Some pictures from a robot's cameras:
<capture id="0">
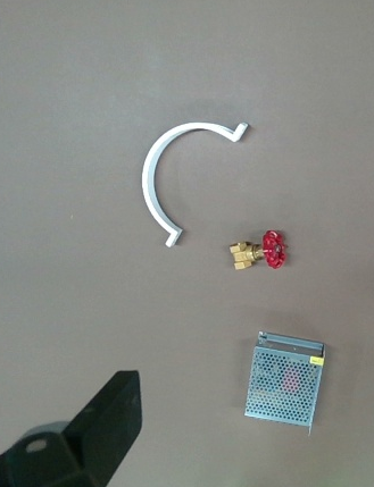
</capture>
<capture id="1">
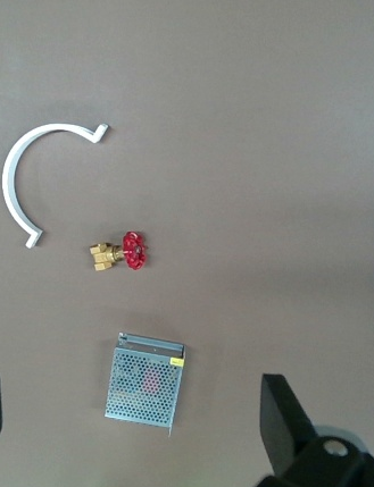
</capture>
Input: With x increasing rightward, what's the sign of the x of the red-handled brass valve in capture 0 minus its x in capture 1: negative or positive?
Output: positive
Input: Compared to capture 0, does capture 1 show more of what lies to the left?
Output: no
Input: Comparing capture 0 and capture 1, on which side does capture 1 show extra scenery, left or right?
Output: right
